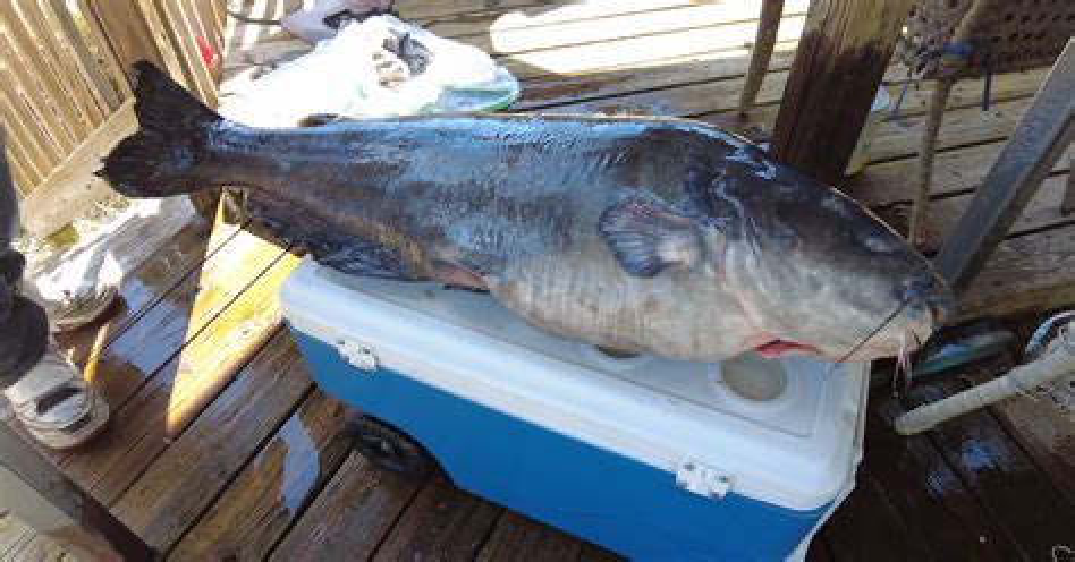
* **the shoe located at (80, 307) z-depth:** 4.8 ft
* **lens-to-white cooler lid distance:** 2.9 ft
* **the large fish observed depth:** 2.9 ft
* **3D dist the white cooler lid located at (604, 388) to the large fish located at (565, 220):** 0.7 ft
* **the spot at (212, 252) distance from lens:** 5.4 ft
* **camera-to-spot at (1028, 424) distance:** 4.1 ft
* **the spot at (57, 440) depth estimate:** 4.1 ft
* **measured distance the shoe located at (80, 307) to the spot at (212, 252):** 0.9 ft
